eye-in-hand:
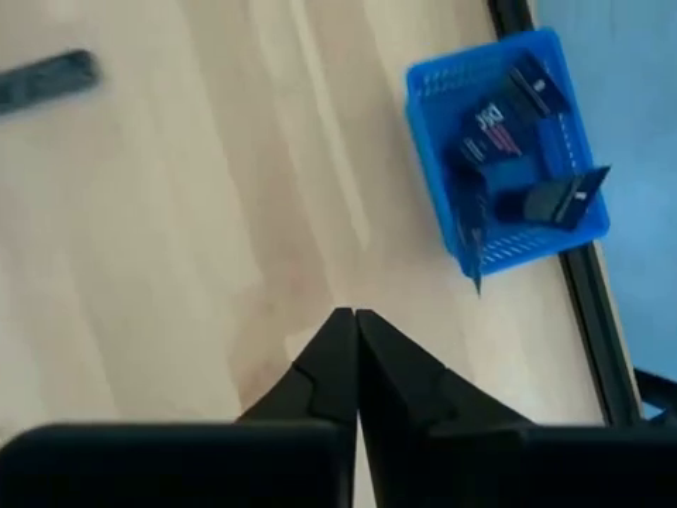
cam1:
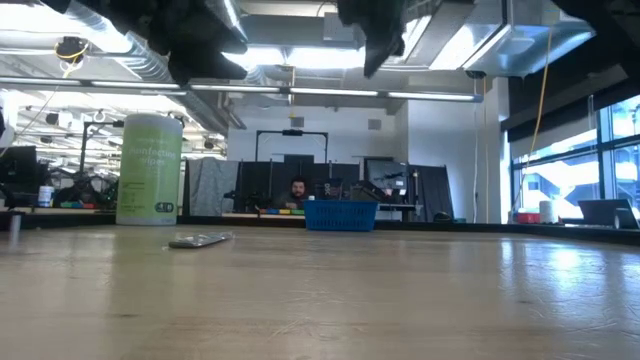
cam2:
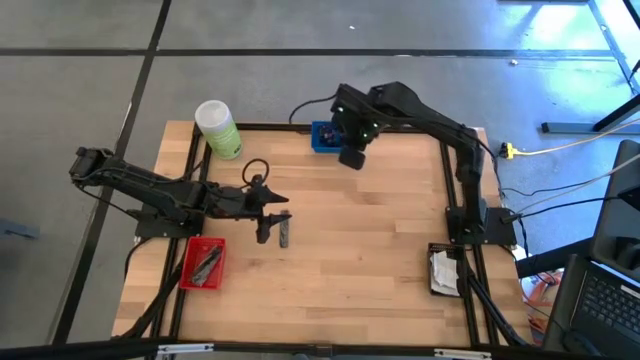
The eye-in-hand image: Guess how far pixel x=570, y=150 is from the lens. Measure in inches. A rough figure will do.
14
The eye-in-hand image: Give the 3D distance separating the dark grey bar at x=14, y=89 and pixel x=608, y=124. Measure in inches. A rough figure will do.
51
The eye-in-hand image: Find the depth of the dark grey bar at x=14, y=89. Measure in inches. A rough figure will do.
13
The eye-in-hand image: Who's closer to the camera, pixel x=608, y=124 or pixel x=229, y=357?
pixel x=229, y=357
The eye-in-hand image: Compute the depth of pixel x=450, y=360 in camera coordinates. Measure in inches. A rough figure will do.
15
